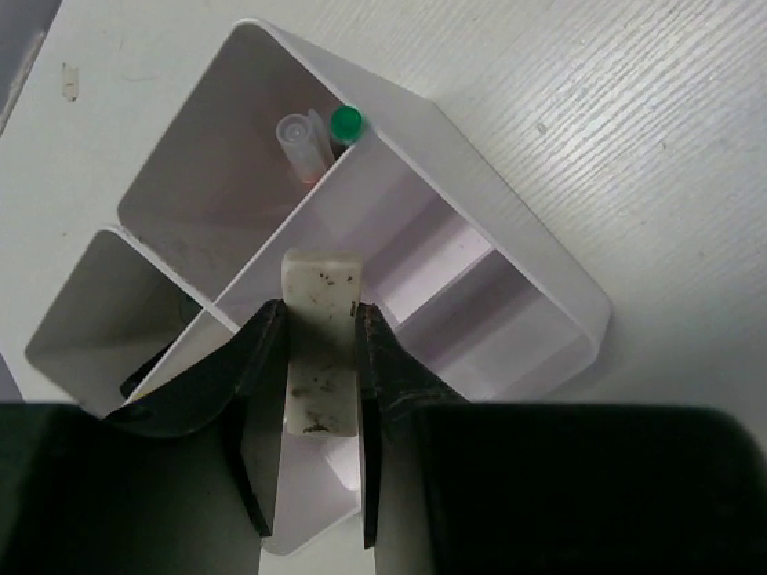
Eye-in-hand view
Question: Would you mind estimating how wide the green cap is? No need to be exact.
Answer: 1 centimetre.

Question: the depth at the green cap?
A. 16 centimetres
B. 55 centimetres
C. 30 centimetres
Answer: A. 16 centimetres

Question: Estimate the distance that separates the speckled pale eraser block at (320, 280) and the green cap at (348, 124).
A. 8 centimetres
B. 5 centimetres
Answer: B. 5 centimetres

